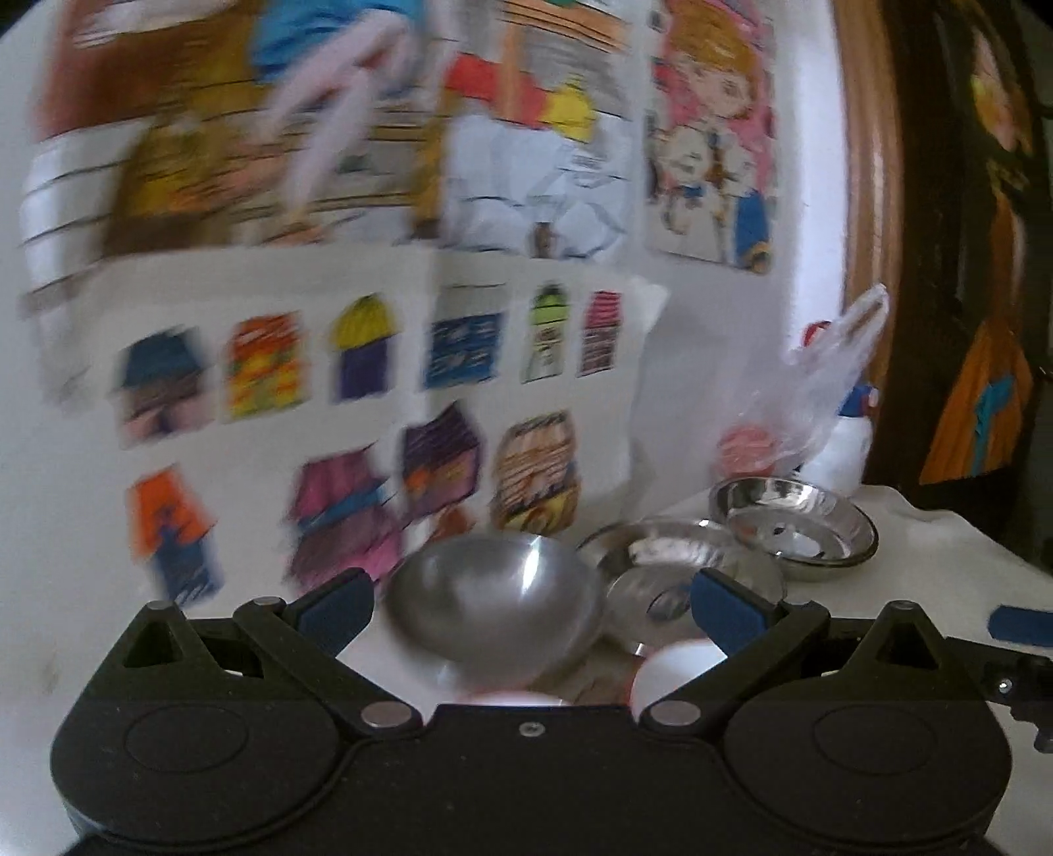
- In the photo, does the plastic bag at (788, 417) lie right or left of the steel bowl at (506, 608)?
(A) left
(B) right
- (B)
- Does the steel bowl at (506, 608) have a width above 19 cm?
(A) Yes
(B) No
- (B)
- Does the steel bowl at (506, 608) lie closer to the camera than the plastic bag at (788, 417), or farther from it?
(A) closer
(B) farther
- (A)
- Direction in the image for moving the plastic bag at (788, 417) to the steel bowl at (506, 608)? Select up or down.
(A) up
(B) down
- (B)
